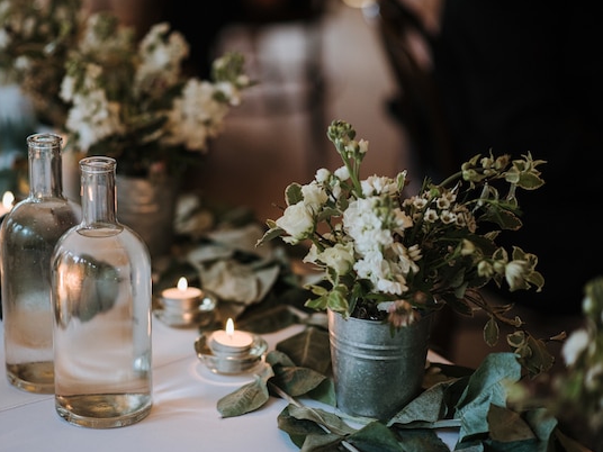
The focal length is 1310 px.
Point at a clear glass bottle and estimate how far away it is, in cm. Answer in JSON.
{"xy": [102, 312], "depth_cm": 108.8}
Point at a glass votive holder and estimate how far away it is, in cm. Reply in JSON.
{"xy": [230, 356], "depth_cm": 119.8}
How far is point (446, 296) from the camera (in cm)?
109.3
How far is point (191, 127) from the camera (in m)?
1.472
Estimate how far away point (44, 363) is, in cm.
117.1
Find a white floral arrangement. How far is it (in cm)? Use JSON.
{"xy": [414, 242], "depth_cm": 107.1}
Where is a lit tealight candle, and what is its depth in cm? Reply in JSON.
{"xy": [231, 341], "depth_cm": 122.0}
